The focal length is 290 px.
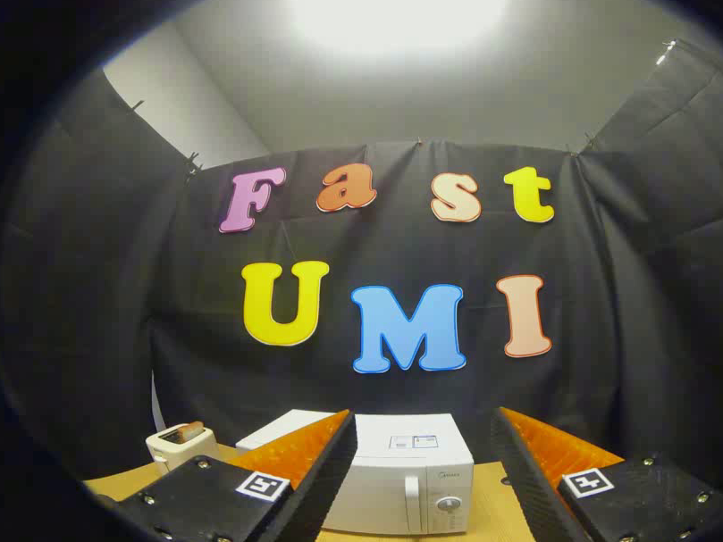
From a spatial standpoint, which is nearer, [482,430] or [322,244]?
[482,430]

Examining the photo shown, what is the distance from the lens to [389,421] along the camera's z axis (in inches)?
21.69

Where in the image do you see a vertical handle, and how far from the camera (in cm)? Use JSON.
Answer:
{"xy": [411, 504], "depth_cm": 29.6}

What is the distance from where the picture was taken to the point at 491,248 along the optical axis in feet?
2.901

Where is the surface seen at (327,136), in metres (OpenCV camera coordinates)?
(-0.405, -1.521, 2.607)

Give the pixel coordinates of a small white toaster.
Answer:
(180, 445)

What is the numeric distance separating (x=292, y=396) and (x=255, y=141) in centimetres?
284.0

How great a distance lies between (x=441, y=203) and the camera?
97.8cm

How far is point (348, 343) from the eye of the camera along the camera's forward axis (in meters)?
0.855

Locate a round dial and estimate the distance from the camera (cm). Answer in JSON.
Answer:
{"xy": [450, 504], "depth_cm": 29.1}

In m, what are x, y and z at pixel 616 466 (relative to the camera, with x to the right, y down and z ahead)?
(0.079, 0.074, 0.045)

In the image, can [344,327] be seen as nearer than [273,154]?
Yes

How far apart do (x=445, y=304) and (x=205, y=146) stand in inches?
89.10

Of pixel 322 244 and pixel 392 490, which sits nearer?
pixel 392 490

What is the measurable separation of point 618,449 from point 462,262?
0.834 metres

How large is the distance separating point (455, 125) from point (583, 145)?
149.3 cm

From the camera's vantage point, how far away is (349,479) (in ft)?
1.088

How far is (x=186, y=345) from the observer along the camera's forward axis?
3.061 feet

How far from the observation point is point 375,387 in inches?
31.23

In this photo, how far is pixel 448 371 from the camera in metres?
0.769
